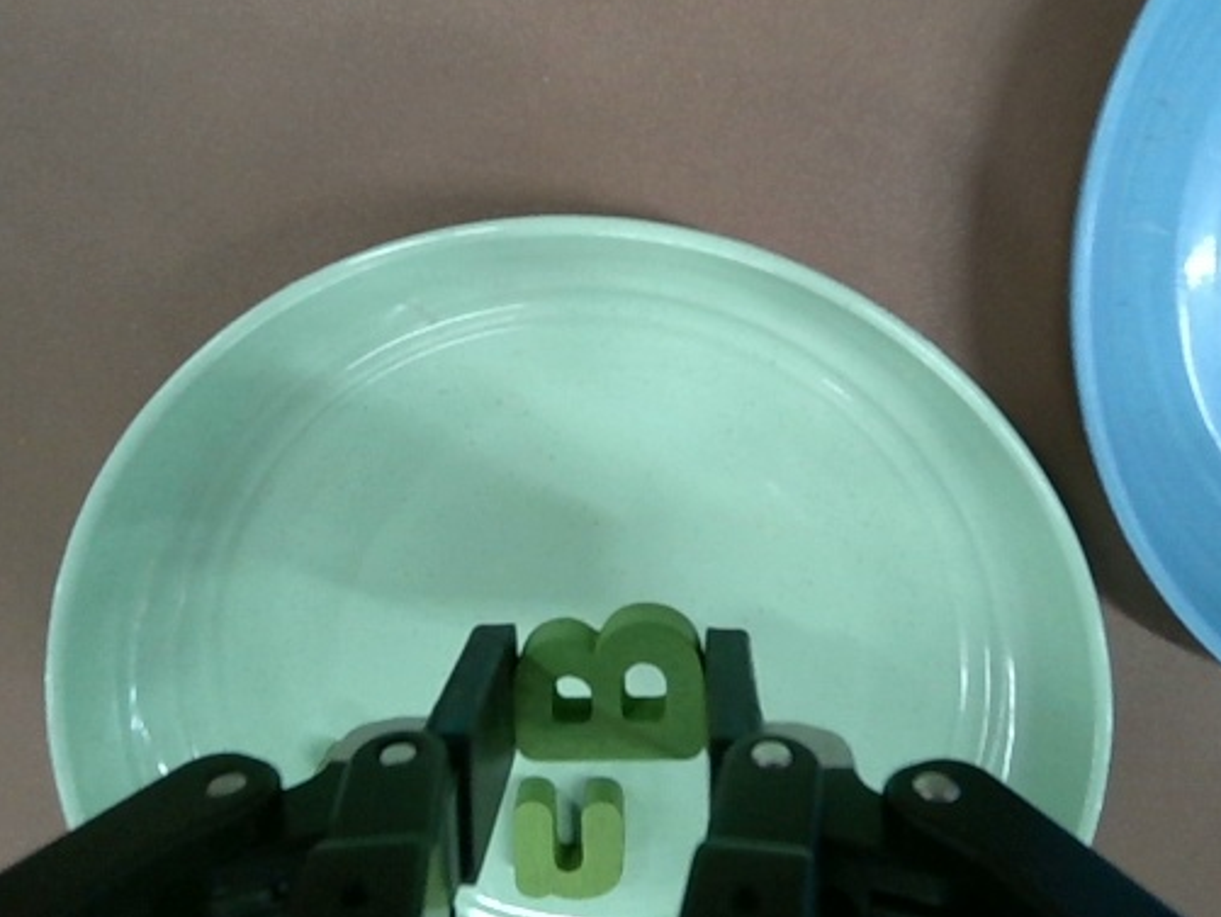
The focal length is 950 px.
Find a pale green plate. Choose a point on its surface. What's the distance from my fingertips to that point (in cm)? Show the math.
Where the fingertips would meet: pixel (607, 717), depth ≈ 16.4 cm
Pale green plate: pixel (548, 417), depth ≈ 18.5 cm
Ahead = object depth - fingertip depth = 18.5 - 16.4 = 2.1 cm
Right of the fingertips ≈ -1.3 cm
Down from the fingertips ≈ -5.1 cm
Total distance = √(ahead² + right² + down²) = √(2.1² + (-1.3)² + (-5.1)²) = 5.7 cm
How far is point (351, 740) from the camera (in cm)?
13.3
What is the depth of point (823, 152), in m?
0.180
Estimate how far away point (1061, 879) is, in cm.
9.4
